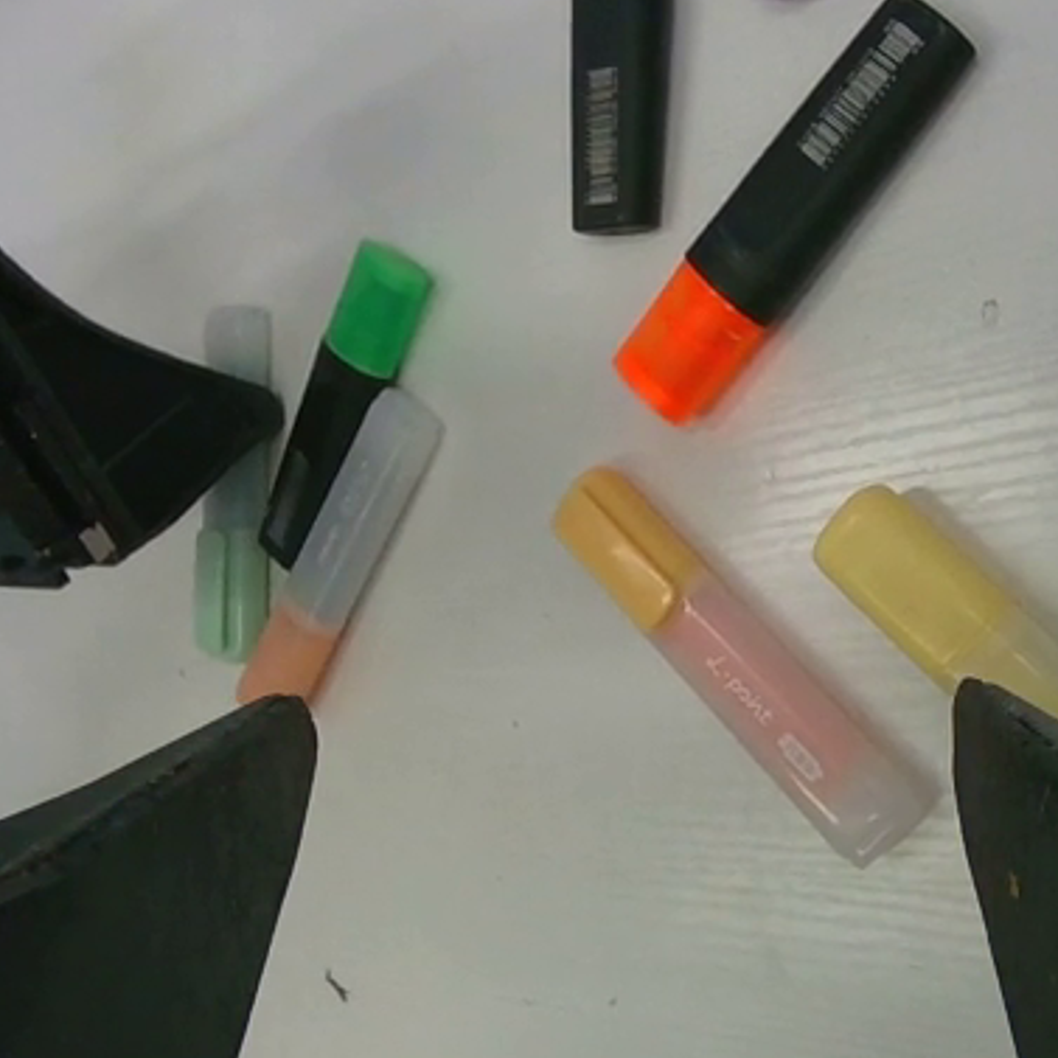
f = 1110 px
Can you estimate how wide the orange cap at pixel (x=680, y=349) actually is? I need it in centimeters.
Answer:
about 3.1 centimeters
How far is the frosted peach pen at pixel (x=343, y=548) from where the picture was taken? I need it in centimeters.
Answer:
about 33.2 centimeters
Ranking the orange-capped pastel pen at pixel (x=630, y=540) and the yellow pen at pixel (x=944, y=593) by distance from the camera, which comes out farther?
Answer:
the orange-capped pastel pen
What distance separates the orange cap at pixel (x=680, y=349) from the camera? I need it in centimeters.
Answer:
about 25.8 centimeters
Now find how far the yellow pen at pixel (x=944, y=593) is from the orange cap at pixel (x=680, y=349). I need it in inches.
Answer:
about 3.3 inches
